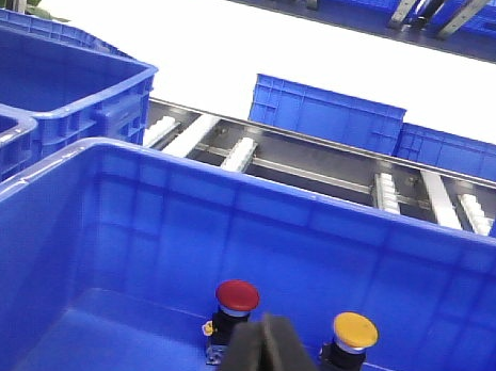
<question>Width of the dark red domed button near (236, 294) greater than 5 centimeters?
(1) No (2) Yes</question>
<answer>1</answer>
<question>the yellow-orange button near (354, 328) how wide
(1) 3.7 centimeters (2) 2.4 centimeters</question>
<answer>1</answer>
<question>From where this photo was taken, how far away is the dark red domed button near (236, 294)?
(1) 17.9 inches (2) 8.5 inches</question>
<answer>1</answer>
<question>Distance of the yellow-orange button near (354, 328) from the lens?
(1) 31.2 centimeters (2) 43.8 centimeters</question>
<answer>2</answer>
